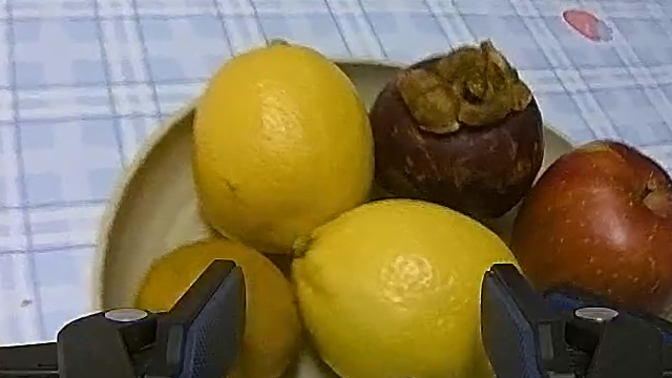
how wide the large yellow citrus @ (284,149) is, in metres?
0.051 metres
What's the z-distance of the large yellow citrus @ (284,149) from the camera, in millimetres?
212 millimetres
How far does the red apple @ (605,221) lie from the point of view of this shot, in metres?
0.224 metres
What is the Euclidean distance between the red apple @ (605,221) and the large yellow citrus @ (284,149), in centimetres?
9.6 centimetres
